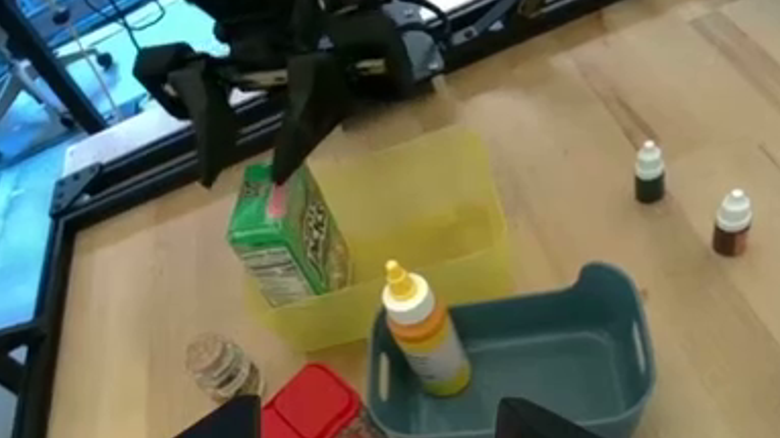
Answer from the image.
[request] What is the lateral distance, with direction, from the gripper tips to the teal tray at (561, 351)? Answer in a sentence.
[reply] The sideways correction needed to align the end effector with the teal tray at (561, 351) is 0.146 metres right.
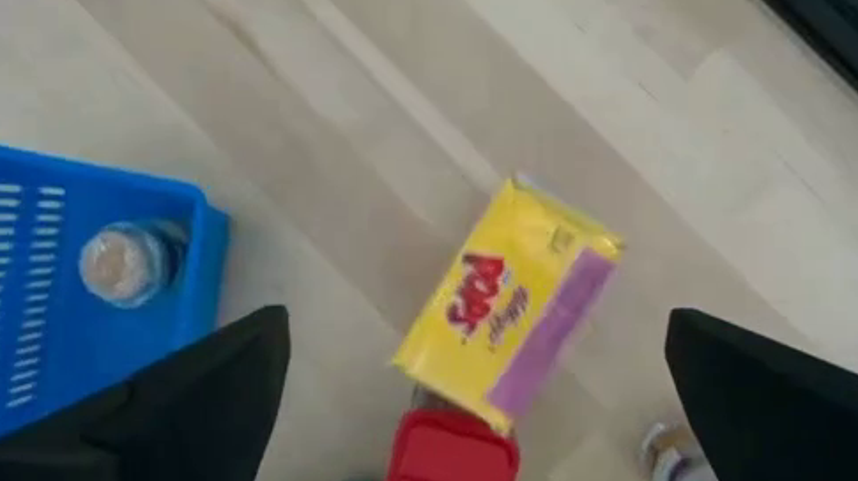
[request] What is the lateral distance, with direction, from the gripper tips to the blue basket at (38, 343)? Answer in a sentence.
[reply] The sideways correction needed to align the end effector with the blue basket at (38, 343) is 0.219 metres left.
